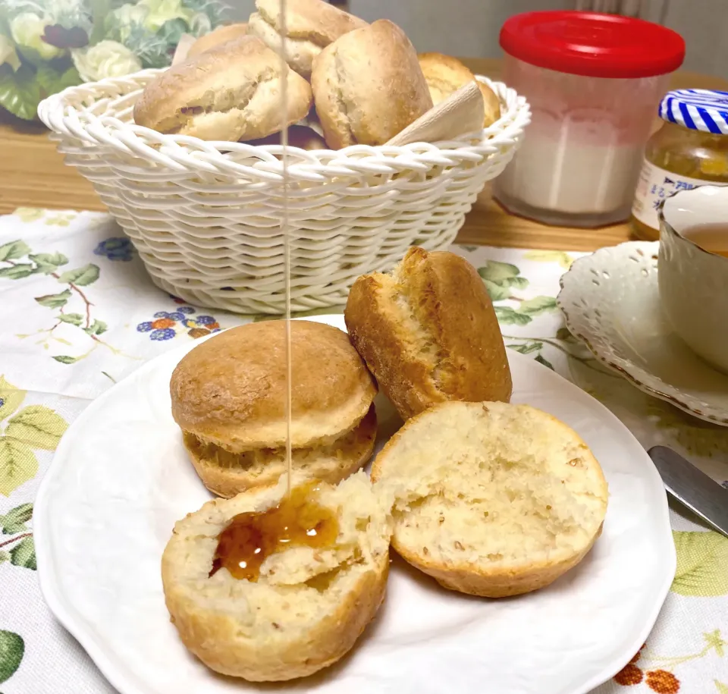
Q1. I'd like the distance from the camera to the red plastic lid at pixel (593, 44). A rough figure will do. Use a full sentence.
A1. From the viewpoint of this photo, the red plastic lid at pixel (593, 44) is 573 mm away.

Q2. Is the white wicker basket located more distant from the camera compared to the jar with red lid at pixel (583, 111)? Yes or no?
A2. No

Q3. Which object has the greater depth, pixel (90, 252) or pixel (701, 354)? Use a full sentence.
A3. When pixel (90, 252) and pixel (701, 354) are compared by camera distance, the farther is pixel (90, 252).

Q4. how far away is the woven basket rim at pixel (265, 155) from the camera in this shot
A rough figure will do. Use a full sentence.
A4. Along the camera's viewing axis, the woven basket rim at pixel (265, 155) is 437 mm out.

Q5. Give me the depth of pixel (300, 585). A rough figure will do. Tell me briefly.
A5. The distance between the lens and pixel (300, 585) is 354 mm.

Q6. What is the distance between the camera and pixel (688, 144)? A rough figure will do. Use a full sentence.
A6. The distance between the camera and pixel (688, 144) comes out to 546 mm.

